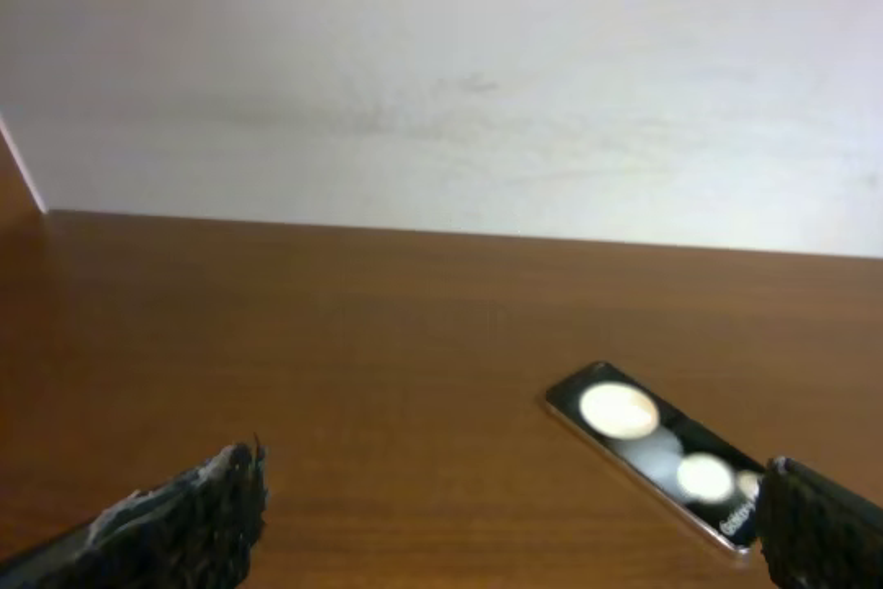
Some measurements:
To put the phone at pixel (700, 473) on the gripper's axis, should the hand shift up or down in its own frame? Down.
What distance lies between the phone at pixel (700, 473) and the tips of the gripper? 28.4 centimetres.
